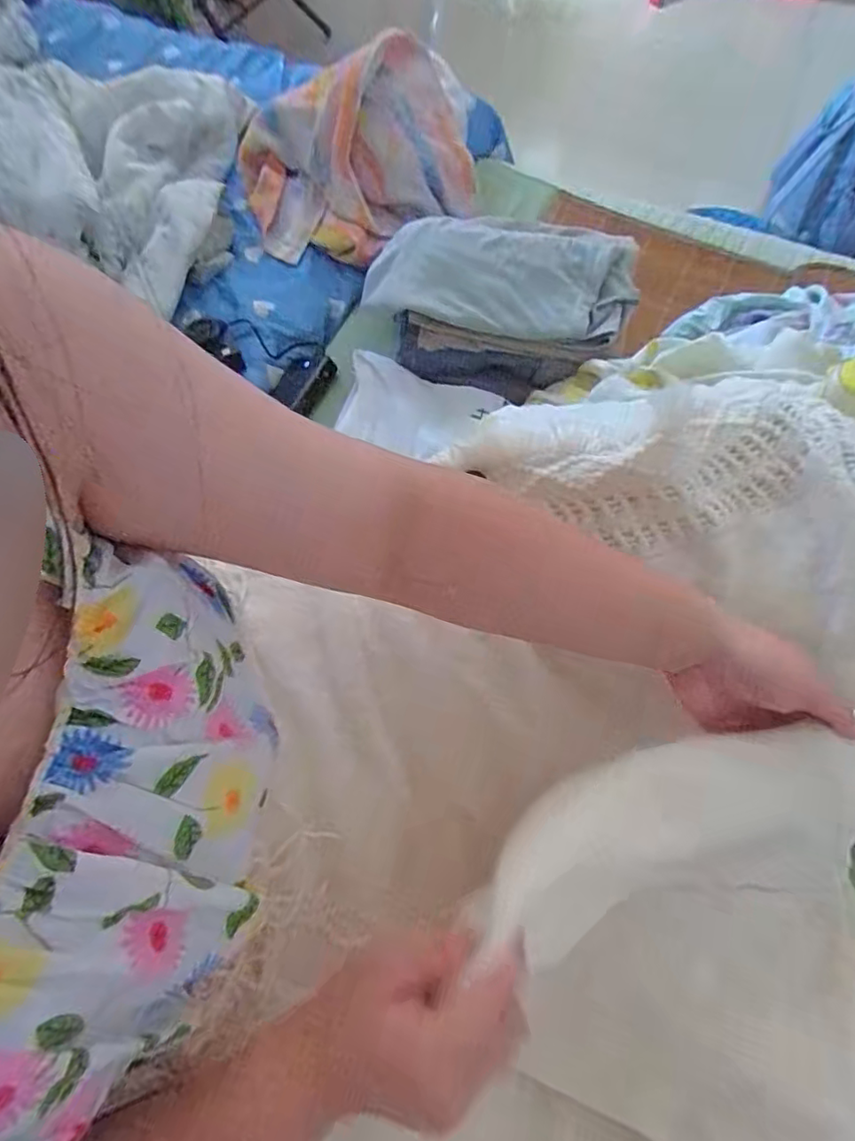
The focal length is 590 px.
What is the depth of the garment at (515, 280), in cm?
69.4
